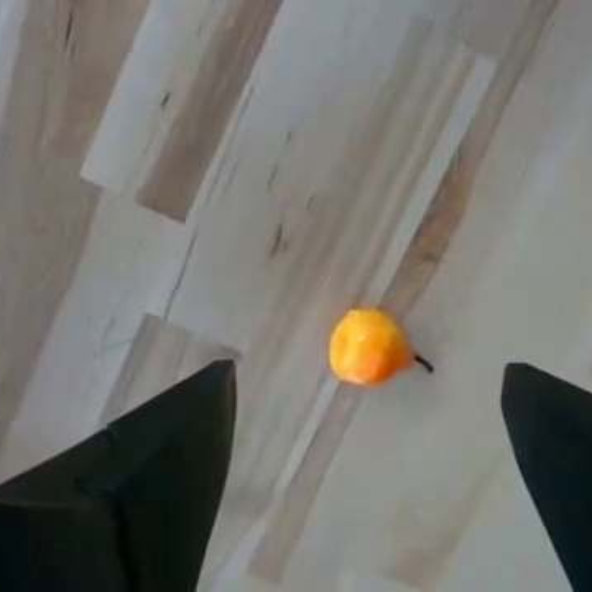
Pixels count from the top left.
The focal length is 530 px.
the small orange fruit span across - 34 mm
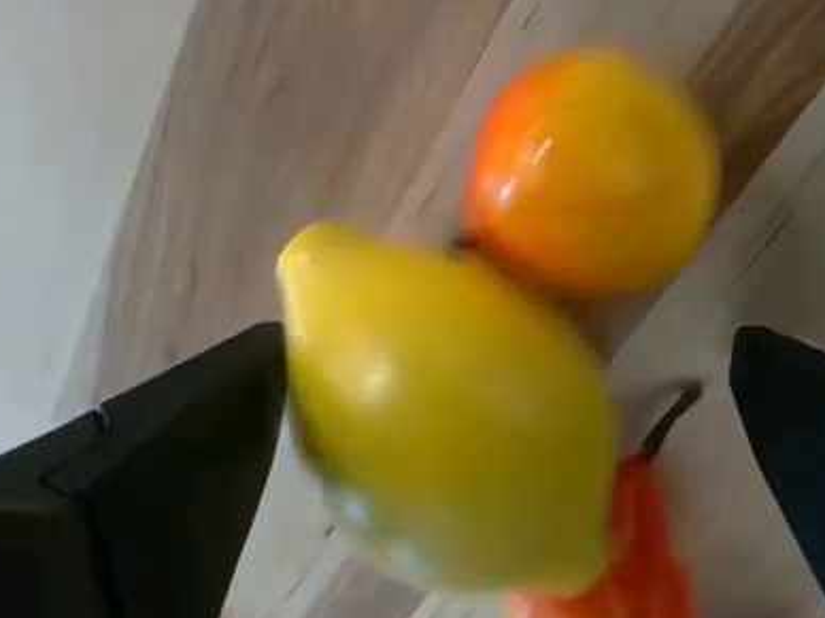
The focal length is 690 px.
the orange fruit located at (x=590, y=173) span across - 33 mm
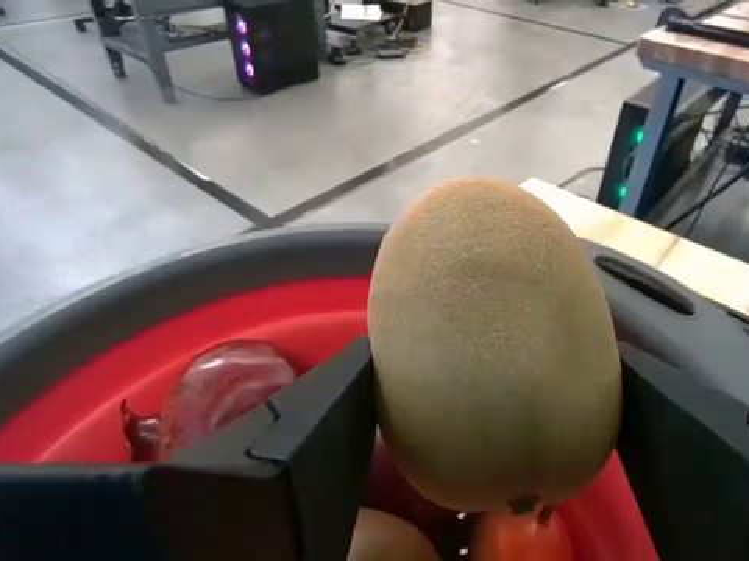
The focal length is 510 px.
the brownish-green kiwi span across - 44 mm
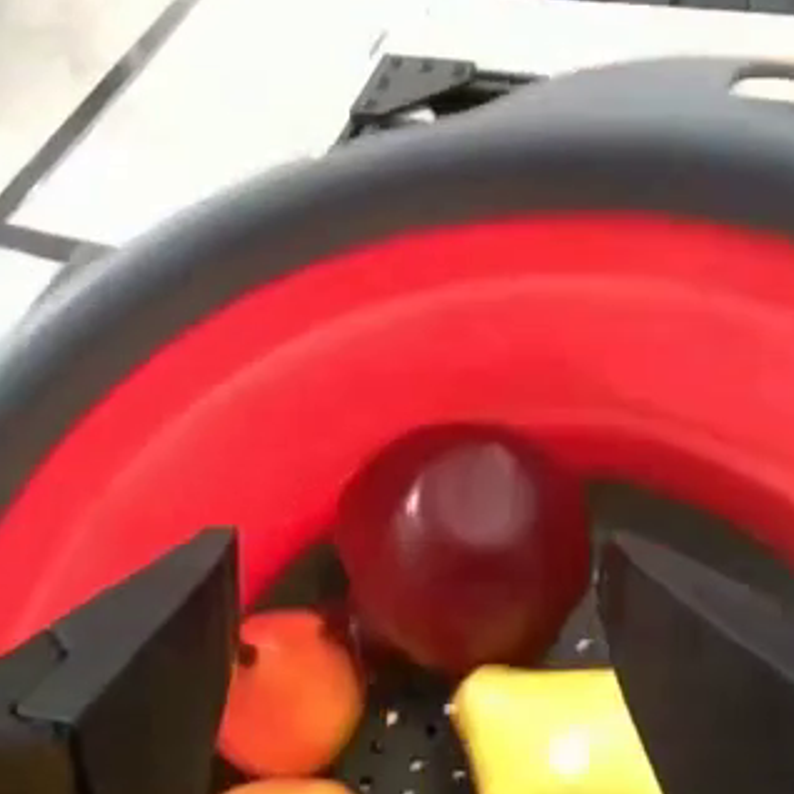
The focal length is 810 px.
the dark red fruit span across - 46 mm
